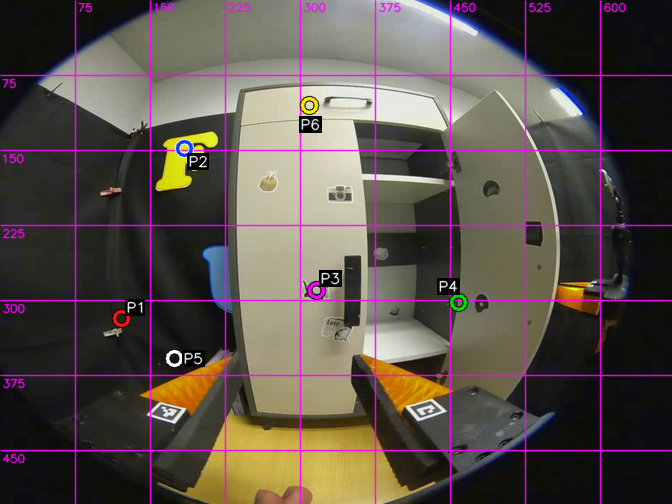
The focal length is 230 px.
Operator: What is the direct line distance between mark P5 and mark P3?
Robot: 90.8 centimetres
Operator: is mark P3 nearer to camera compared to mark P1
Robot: yes
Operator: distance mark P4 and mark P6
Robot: 61.7 centimetres
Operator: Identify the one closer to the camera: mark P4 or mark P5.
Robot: mark P4
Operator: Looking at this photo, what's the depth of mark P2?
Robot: 73.7 centimetres
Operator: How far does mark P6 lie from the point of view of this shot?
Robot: 41.6 centimetres
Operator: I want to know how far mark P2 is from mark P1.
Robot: 94.8 centimetres
